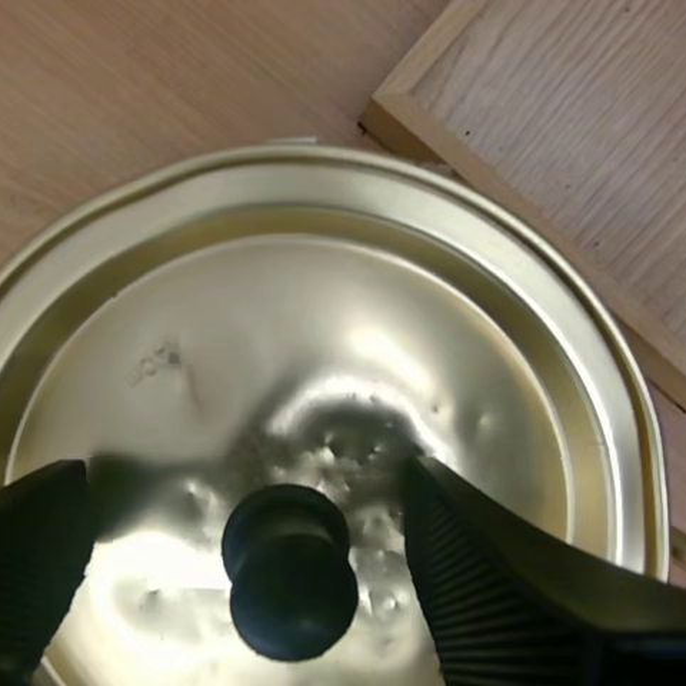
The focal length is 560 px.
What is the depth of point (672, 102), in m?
0.187
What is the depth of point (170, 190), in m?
0.117
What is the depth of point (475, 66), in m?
0.182
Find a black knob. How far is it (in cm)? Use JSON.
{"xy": [289, 573], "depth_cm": 9.6}
